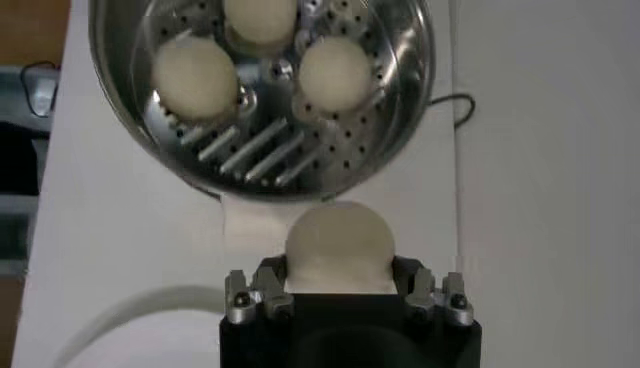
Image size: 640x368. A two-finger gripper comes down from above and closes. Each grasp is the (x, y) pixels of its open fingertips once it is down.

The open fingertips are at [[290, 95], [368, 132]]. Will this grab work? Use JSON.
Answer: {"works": false, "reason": "slips"}

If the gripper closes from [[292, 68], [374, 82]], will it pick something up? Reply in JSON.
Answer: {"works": true}

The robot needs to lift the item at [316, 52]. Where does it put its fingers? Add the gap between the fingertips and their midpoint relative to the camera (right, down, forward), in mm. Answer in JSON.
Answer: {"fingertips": [[296, 55], [371, 97]], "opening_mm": 90, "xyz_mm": [11, -114, 345]}

